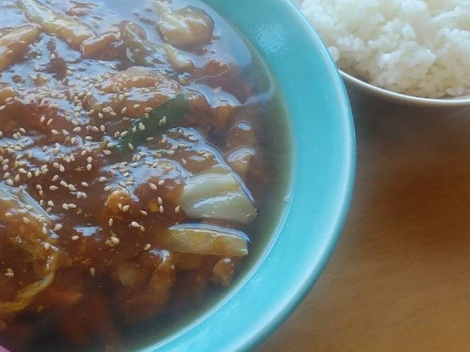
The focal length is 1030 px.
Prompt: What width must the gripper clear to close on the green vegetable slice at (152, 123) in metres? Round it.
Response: 0.01

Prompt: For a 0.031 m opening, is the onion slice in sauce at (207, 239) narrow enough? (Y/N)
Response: Y.

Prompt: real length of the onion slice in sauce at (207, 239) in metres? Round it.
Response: 0.04

